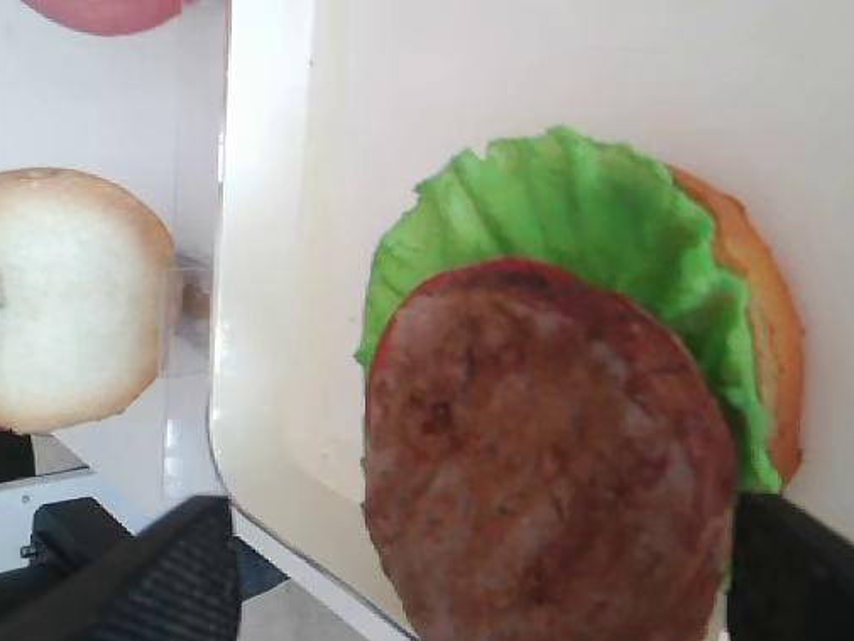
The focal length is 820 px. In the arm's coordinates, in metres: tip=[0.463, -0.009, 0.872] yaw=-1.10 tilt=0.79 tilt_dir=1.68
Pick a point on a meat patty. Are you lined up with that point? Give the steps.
Meat patty: pixel (550, 460)
Going straight down, the gripper lands at: (634, 496)
Error right in the image ≈ -0.019 m
Error up in the image ≈ 0.004 m
Image right, in the arm's axes = (cos(yaw), sin(yaw)) = (cos(-1.10), sin(-1.10)) = (0.454, -0.891)
Image up, in the arm's axes = (-sin(yaw), cos(yaw)) = (0.891, 0.454)
Move = error right * image right + error up * image up = -0.019 * (0.454, -0.891) + 0.004 * (0.891, 0.454) = (-0.005, 0.019) m
Goal = tip + move = (0.463, -0.009) + (-0.005, 0.019) = (0.458, 0.010) m
Distance to move = sqrt((-0.005)^2 + 0.019^2) = 0.01965 m
Lined up (within 0.02 m)? 0.01965 < 0.02, so yes
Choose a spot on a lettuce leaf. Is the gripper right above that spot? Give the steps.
Lettuce leaf: pixel (560, 198)
Going straight down, the gripper lands at: (634, 496)
Error right in the image ≈ -0.032 m
Error up in the image ≈ 0.057 m
Image right, in the arm's axes = (cos(yaw), sin(yaw)) = (cos(-1.10), sin(-1.10)) = (0.454, -0.891)
Image up, in the arm's axes = (-sin(yaw), cos(yaw)) = (0.891, 0.454)
Move = error right * image right + error up * image up = -0.032 * (0.454, -0.891) + 0.057 * (0.891, 0.454) = (0.036, 0.054) m
Goal = tip + move = (0.463, -0.009) + (0.036, 0.054) = (0.499, 0.045) m
Distance to move = sqrt(0.036^2 + 0.054^2) = 0.065 m
Lined up (within 0.02 m)? 0.065 >= 0.02, so no
